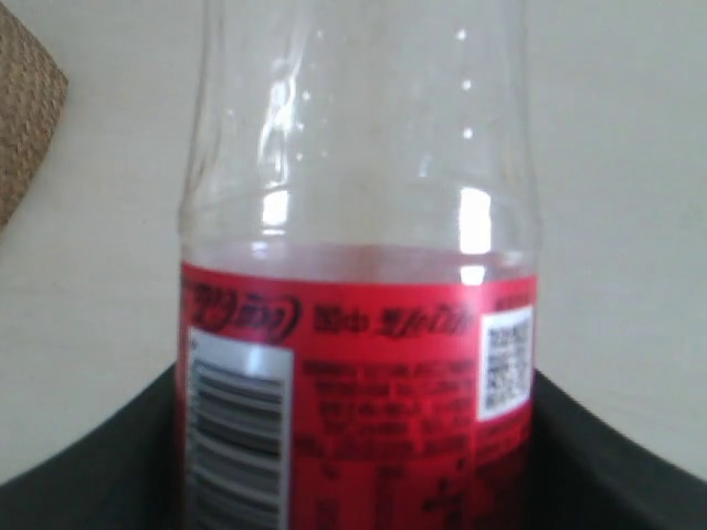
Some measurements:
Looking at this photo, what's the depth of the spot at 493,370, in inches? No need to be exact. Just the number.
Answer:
3
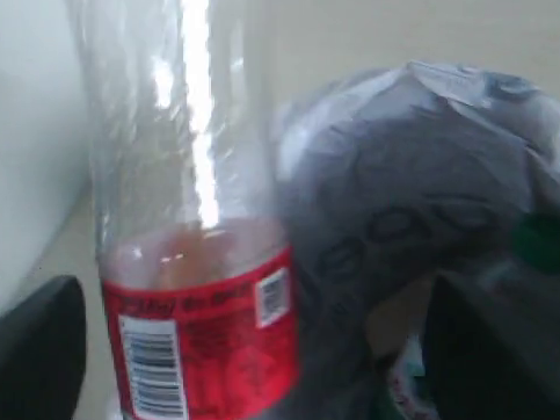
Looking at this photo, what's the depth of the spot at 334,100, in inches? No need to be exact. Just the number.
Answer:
13
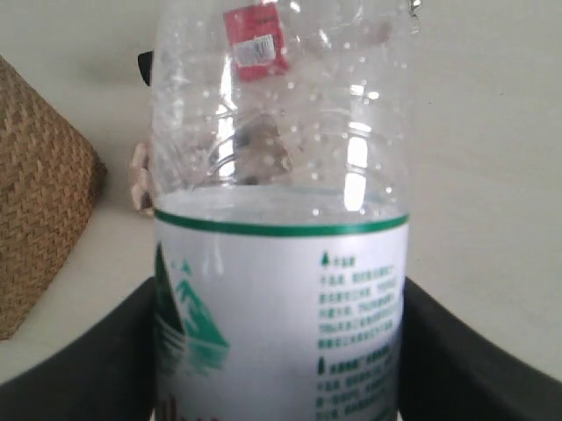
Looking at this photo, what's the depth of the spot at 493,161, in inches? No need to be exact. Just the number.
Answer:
14
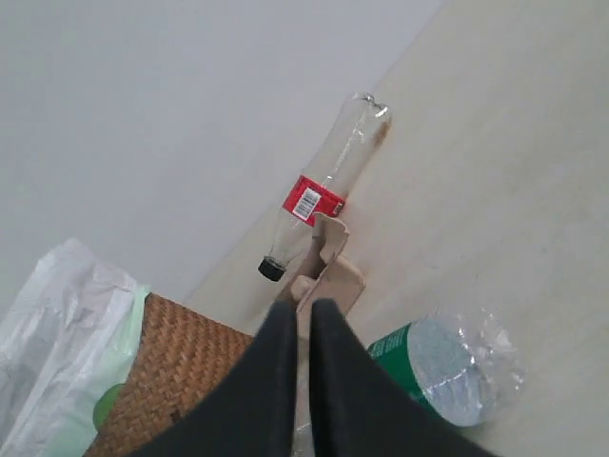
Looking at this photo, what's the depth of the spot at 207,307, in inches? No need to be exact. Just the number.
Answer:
31
